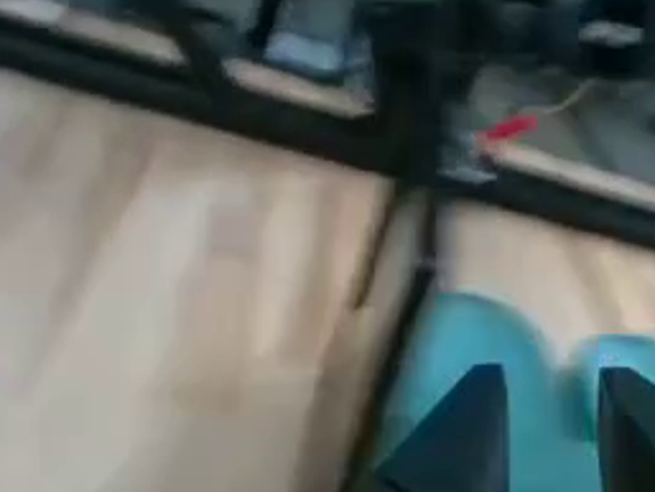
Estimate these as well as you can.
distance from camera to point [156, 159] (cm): 60.8
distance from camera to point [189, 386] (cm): 40.8
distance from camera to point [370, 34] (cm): 50.4
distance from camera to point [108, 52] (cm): 70.9
